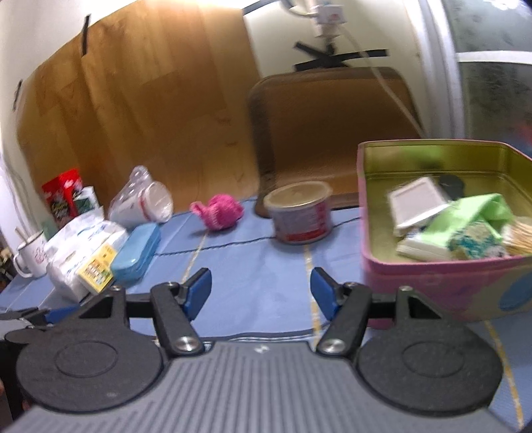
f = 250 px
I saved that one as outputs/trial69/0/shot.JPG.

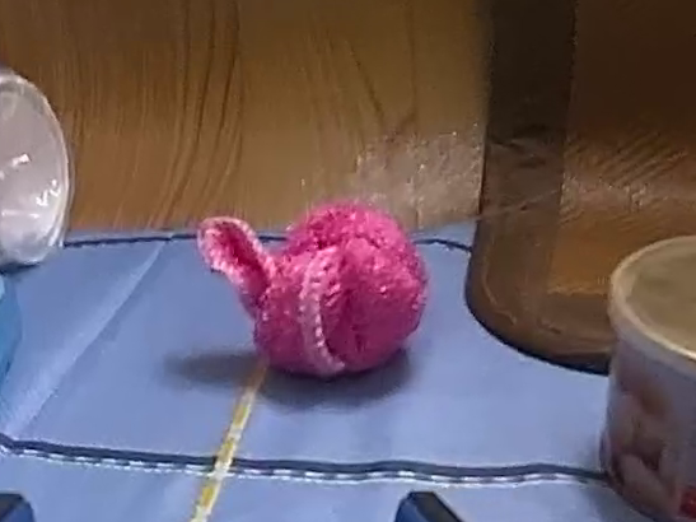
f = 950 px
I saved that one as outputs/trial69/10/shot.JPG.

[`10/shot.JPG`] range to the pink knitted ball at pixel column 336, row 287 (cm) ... 30.3
